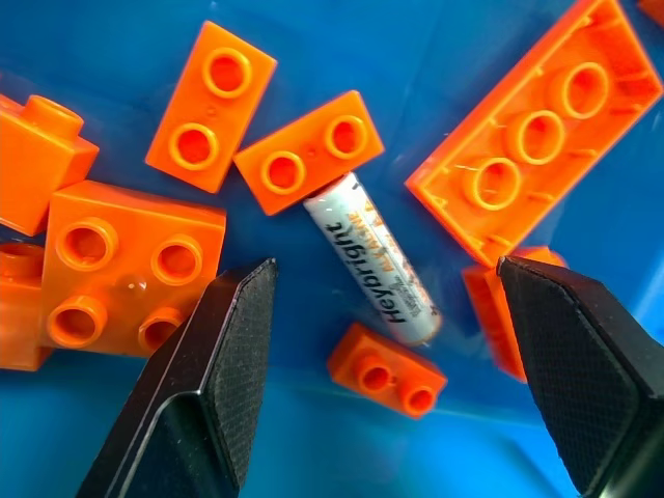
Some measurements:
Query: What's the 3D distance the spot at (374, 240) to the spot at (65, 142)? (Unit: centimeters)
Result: 7.0 cm.
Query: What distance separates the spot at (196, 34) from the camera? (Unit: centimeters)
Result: 8.9 cm.
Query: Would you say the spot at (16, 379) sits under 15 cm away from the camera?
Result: Yes.
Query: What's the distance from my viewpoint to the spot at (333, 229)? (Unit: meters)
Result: 0.099 m.
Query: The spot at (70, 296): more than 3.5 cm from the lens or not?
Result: Yes.
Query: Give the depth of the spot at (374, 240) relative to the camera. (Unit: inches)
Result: 4.0 in.
